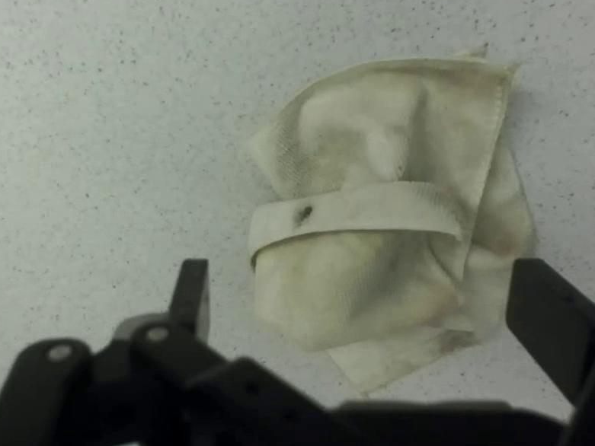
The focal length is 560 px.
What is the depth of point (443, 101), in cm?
29.7
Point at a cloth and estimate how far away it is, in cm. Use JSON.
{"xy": [393, 236], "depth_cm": 30.0}
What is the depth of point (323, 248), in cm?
31.2
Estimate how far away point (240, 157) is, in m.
0.33
